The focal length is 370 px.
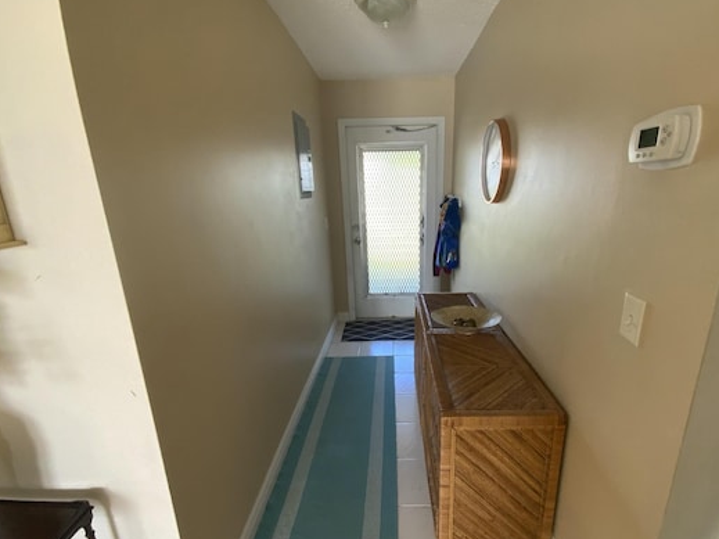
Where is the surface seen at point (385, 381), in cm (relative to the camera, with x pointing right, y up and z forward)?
(21, -84, 267)

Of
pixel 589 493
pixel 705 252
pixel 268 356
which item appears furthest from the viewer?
pixel 268 356

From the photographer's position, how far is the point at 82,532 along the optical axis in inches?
44.2

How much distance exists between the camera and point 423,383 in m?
2.00

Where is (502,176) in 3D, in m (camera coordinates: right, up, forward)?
(0.71, 0.46, 1.79)

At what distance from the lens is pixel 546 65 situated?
4.48 feet

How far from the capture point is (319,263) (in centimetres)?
313

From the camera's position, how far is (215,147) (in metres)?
1.36

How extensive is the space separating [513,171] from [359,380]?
1.79m

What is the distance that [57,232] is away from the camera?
2.90 ft

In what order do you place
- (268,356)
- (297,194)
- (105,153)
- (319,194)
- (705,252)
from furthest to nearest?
(319,194)
(297,194)
(268,356)
(105,153)
(705,252)

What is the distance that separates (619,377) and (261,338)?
141 centimetres

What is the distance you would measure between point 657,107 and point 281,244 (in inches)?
66.8

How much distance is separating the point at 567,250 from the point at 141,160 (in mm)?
1278

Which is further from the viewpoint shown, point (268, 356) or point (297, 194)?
point (297, 194)

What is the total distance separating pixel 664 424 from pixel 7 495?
5.72 feet

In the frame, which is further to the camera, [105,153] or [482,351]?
[482,351]

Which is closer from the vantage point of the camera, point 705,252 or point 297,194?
point 705,252

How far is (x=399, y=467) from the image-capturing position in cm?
183

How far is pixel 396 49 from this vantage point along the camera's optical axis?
2629 millimetres

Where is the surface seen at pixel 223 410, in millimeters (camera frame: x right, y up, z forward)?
(-485, -516, 1341)

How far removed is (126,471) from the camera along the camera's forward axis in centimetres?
103

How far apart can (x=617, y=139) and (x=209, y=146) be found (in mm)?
1239
